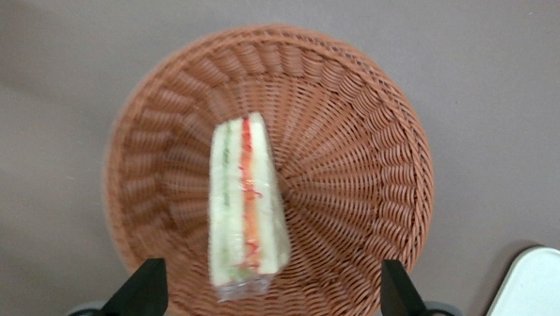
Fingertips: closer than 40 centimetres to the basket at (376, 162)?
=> Yep
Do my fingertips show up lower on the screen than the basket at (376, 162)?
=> Yep
